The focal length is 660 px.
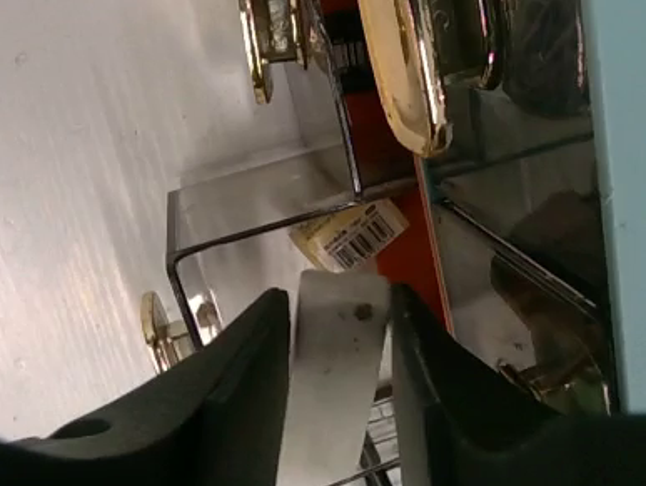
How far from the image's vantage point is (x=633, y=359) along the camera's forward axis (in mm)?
89

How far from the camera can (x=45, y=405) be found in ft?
0.748

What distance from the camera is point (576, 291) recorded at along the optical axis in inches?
3.69

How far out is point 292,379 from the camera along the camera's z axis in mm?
147

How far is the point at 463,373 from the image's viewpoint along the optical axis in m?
0.093

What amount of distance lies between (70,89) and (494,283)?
14.1 centimetres

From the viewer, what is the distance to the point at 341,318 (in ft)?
0.474

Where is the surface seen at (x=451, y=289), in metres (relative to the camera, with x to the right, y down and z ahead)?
(0.028, 0.010, 0.145)

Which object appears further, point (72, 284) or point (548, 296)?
point (72, 284)

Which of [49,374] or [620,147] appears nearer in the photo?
[620,147]

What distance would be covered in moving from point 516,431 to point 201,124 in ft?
0.528

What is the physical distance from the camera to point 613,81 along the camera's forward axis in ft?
0.244

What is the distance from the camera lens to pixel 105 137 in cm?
20.4

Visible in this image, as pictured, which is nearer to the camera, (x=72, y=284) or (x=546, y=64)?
(x=546, y=64)

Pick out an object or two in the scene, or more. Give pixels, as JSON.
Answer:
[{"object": "grey strip", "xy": [328, 428]}]

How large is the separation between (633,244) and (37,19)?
17.3 cm

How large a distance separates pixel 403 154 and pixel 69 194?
111 millimetres

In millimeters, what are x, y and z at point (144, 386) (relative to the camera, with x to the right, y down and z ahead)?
(-25, 20, 94)
